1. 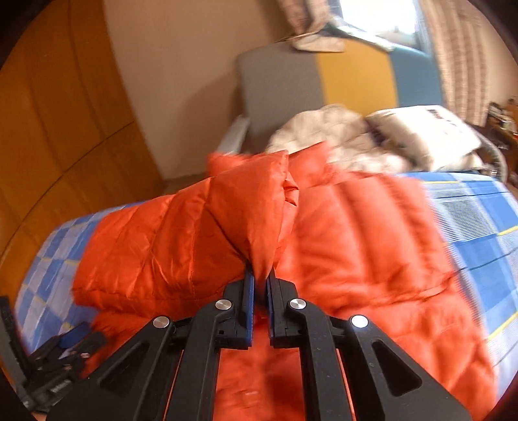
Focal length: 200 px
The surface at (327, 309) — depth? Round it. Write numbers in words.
Fifteen centimetres.
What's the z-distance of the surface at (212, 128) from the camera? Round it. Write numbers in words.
One hundred twenty-six centimetres.
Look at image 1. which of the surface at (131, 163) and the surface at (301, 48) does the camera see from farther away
The surface at (131, 163).
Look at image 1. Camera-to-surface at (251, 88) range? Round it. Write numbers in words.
Eighty centimetres.
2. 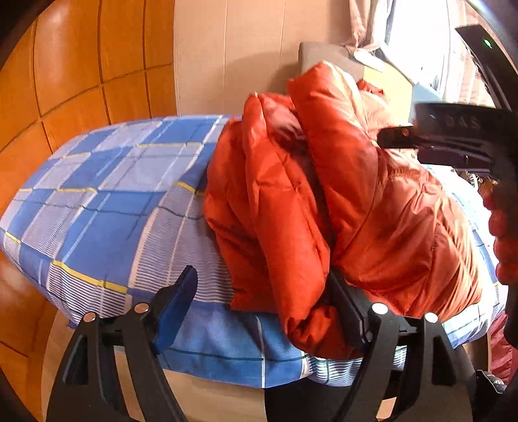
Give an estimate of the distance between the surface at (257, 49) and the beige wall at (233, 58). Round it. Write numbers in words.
Nineteen centimetres.
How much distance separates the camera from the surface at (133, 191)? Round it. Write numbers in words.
Twenty-nine centimetres.
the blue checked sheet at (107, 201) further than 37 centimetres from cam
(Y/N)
N.
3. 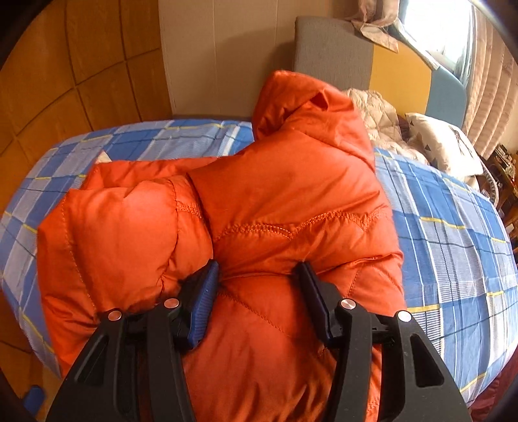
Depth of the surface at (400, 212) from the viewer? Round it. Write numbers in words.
Twenty-seven centimetres.
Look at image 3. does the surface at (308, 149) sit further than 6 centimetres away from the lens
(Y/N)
Y.
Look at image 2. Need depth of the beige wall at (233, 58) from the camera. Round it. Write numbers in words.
One hundred nine centimetres.
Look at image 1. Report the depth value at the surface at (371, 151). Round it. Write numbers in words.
Sixty-six centimetres.
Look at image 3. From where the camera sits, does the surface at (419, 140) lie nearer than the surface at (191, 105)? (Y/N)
Y.
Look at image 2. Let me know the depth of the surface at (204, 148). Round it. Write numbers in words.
Forty centimetres.
